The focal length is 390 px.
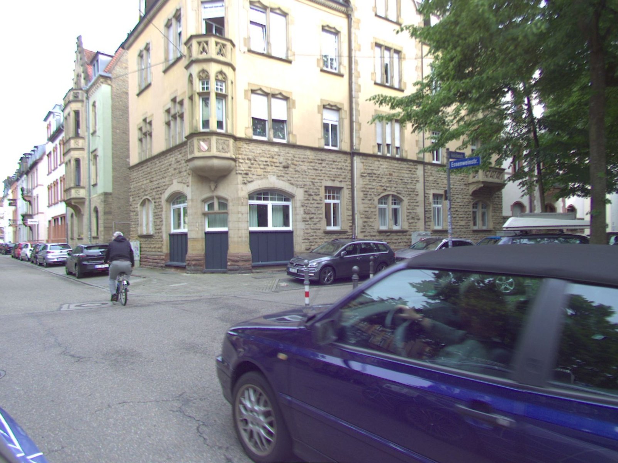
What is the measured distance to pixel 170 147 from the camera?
1714 cm

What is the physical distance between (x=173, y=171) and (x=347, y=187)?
26.3 ft

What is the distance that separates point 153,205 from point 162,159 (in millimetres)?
2375

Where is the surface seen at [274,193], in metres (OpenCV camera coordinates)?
(-1.50, -1.62, 17.05)

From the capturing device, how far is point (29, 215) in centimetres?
5183

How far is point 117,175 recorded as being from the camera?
86.3 feet

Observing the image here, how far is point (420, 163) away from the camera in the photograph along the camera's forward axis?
21093 mm

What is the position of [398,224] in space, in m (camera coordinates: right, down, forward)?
(4.81, -0.37, 20.57)

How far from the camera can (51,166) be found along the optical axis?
41.6 meters

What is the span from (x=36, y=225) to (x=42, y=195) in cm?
442

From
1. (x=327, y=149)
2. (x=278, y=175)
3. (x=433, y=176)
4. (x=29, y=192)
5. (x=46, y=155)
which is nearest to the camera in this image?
(x=278, y=175)

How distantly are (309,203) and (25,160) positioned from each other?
57.8 m

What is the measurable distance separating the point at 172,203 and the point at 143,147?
429cm

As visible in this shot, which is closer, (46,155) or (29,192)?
(46,155)

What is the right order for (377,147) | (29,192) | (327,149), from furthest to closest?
(29,192)
(377,147)
(327,149)

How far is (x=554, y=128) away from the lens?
38.9ft

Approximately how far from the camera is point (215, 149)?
48.0 ft

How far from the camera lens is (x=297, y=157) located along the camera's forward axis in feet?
55.7

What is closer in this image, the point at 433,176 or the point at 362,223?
the point at 362,223

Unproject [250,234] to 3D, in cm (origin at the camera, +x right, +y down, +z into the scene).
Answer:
(-240, 10, 1587)

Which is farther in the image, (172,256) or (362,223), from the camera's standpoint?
(362,223)

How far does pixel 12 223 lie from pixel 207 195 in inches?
3099

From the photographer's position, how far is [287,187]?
16.7m
